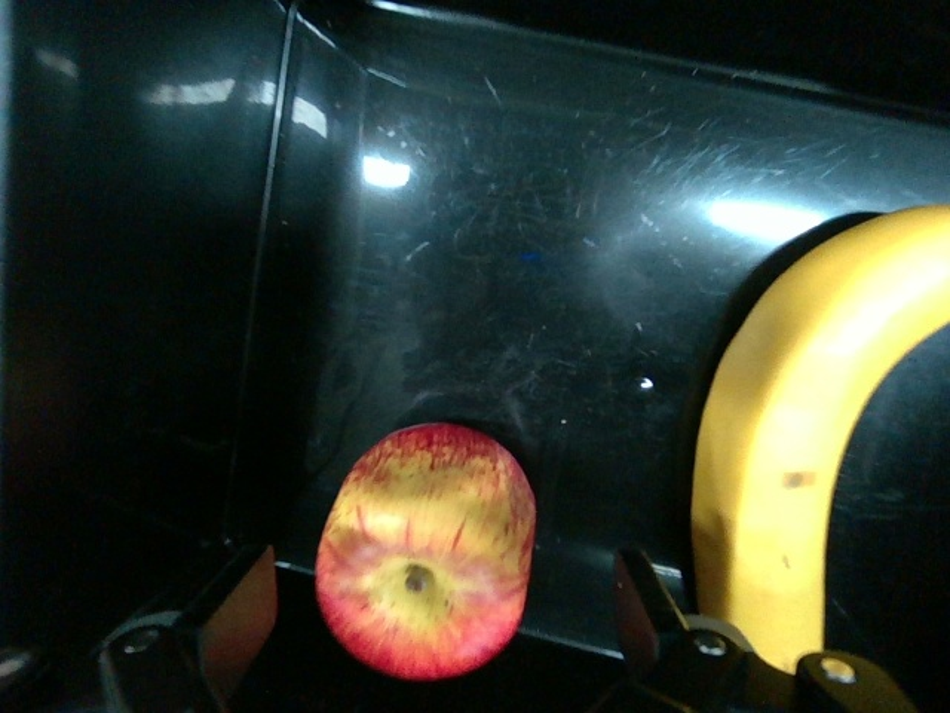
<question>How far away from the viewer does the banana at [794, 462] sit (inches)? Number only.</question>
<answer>6.3</answer>
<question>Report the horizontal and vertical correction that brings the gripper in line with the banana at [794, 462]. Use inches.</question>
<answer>right: 3.9, up: 1.3</answer>
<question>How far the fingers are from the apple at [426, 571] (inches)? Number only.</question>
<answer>0.4</answer>
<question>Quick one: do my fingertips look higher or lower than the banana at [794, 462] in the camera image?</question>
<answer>lower</answer>
